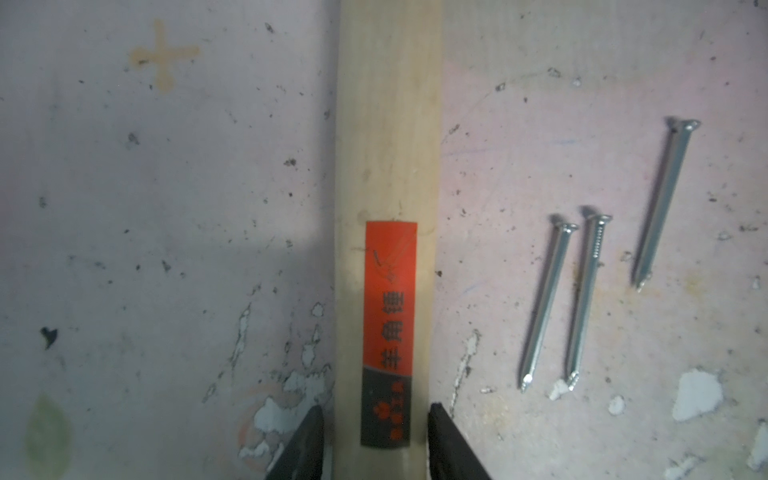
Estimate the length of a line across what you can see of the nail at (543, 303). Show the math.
True span ~ 5.8 cm
Opposite edges: (519, 384), (567, 223)
Span in pixels = sqrt((567 - 519)**2 + (384 - 223)**2) = 168 px
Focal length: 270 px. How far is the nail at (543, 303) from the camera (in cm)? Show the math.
Distance from the camera = focal length * true span / span in pixels = 270 * 5.8 / 168 = 9.3 cm
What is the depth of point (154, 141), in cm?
9.2
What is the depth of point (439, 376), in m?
0.097
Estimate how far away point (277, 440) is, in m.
0.095
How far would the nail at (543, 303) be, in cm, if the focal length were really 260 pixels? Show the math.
Distance from the camera = focal length * true span / span in pixels = 260 * 5.8 / 168 = 9.0 cm
